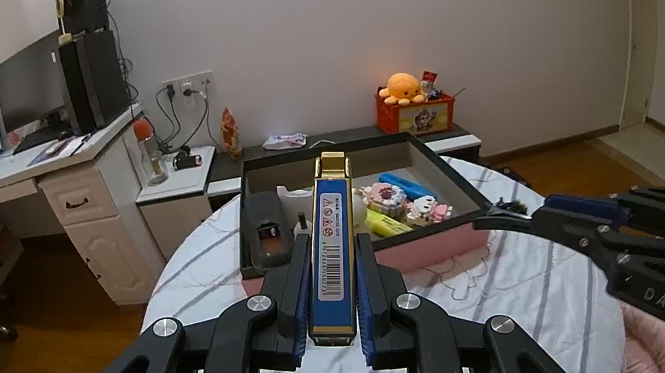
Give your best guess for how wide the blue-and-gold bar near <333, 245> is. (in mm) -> Around 15 mm.
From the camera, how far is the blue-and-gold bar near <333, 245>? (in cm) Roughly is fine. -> Around 11 cm.
